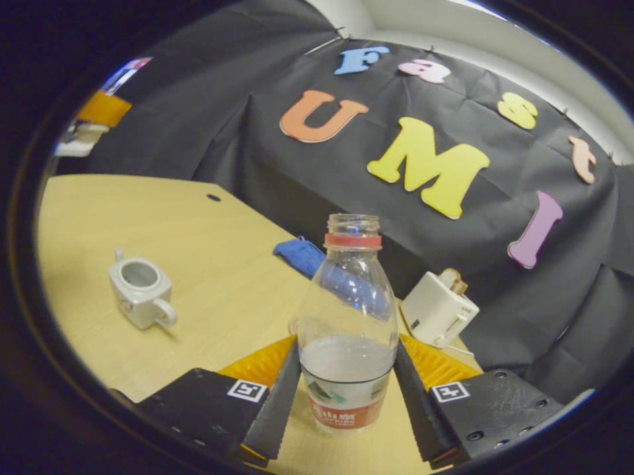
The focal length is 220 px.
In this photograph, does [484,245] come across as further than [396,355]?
Yes

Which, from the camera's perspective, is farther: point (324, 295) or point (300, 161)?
point (300, 161)

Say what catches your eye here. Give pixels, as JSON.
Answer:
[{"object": "white teapot lid", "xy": [77, 142]}, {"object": "water bottle", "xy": [347, 310]}, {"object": "small white teapot", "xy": [139, 292]}]

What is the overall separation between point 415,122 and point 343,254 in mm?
797

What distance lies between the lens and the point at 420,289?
0.549 meters

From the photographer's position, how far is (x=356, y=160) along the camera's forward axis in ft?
2.300

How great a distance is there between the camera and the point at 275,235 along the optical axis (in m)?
0.698

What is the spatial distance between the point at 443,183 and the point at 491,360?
30.37 inches

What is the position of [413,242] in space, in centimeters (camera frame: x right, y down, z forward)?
(30.7, 1.7, 63.3)

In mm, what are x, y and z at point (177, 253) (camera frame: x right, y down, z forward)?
(-271, 32, 343)

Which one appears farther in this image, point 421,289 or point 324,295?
point 421,289

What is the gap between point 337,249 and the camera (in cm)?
10.9

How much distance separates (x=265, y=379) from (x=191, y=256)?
361 millimetres

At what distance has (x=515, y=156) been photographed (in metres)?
0.476

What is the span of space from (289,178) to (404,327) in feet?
2.259

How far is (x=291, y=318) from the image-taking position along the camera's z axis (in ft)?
1.122

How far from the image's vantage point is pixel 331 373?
92mm

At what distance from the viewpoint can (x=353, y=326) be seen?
9.5 centimetres
